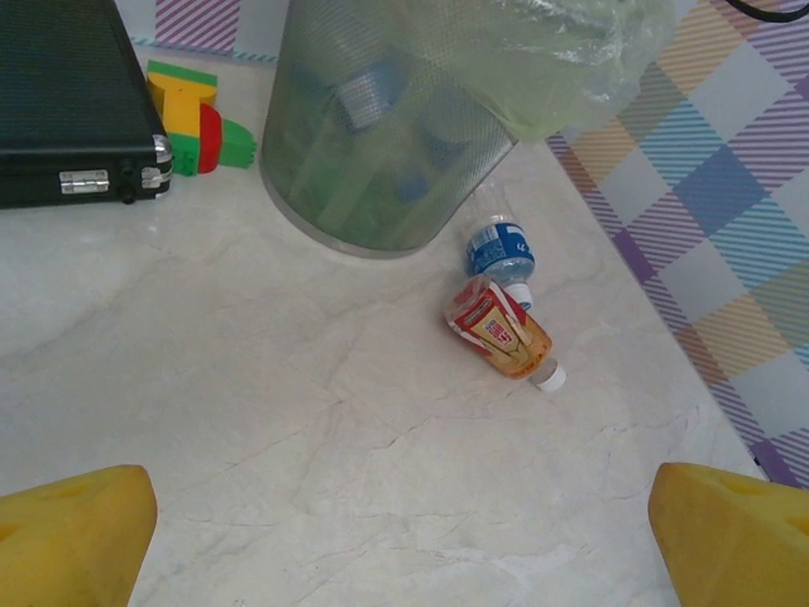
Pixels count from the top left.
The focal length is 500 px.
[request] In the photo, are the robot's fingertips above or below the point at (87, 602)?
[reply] Above.
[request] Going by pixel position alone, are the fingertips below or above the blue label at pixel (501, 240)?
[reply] Below.
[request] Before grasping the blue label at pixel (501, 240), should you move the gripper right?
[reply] Yes.
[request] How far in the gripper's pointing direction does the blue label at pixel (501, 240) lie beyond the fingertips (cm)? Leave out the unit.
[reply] 42.1
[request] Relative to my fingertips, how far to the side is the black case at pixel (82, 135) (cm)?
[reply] 23.2 to the left
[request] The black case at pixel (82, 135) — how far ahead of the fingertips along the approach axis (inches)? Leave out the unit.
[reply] 12.3
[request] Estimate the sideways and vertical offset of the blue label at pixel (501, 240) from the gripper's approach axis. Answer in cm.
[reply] 10.7 to the right; 9.3 down
